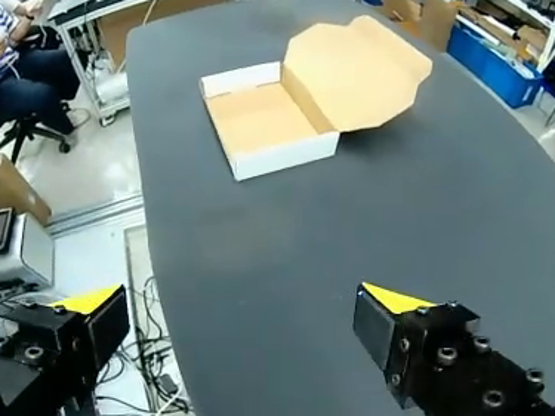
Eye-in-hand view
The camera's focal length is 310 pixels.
Seen from the camera, the spot at pixel [317, 82] lies at a depth of 0.437 m.
Looking through the camera, the spot at pixel [139, 282] is about 1.011 m away.
The 3D distance between the spot at pixel [92, 316] and the spot at pixel [202, 101] comes to 0.465 m.
The spot at pixel [19, 74] is at a depth of 1.109 m.
The spot at pixel [92, 316] is at a depth of 0.078 m.
In this image, the depth of the spot at pixel [338, 160] is roughly 0.410 m.
